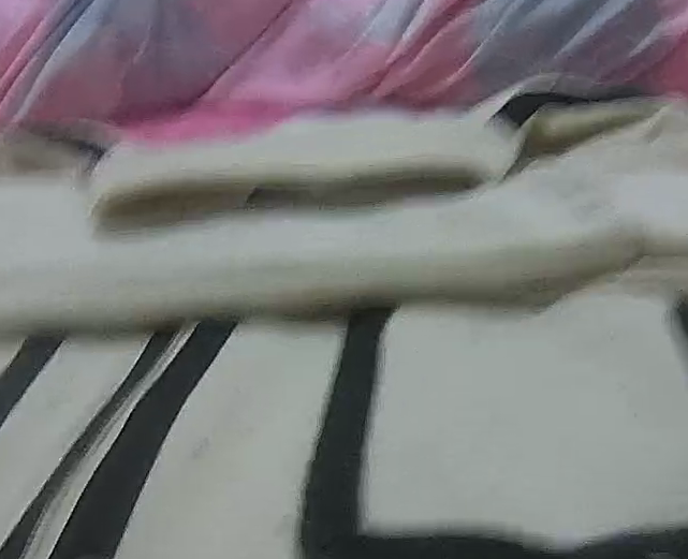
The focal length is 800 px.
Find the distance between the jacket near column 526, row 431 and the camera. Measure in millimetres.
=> That's 200 millimetres.
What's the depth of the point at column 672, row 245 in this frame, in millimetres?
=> I'd say 253 millimetres.
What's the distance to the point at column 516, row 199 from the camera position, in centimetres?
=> Roughly 32.3 centimetres from the viewpoint.
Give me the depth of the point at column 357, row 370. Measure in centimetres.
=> 23.7 centimetres or so.
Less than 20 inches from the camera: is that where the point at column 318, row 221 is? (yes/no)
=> yes
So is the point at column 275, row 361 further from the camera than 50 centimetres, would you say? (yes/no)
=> no
